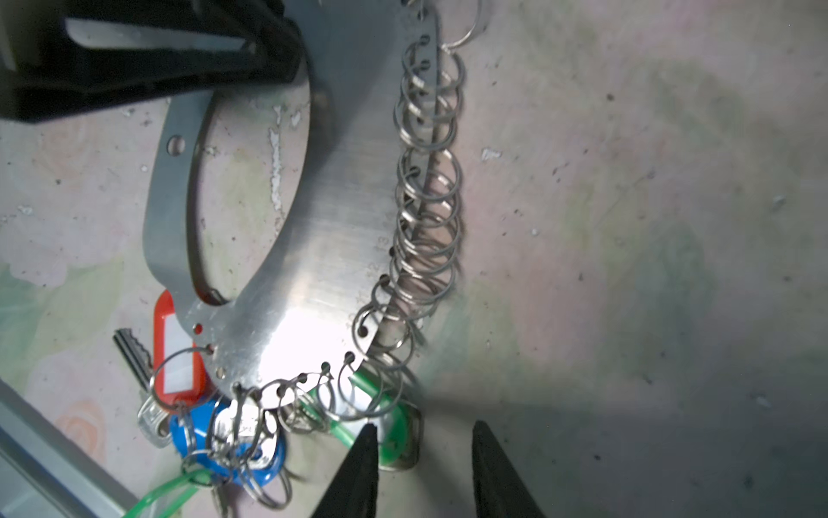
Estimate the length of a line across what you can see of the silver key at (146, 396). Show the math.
Physical size ~ 5.0 cm
Edges: (127, 329), (161, 447)
Apparent size = sqrt((161 - 127)**2 + (447 - 329)**2) = 123 px
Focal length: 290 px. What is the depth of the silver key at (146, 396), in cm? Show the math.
Depth = focal length * physical size / apparent size = 290 * 5.0 / 123 = 11.8 cm
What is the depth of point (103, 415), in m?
0.128
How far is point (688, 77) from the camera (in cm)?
9.8
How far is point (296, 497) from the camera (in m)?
0.112
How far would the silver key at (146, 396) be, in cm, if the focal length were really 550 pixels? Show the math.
Depth = focal length * physical size / apparent size = 550 * 5.0 / 123 = 22.4 cm
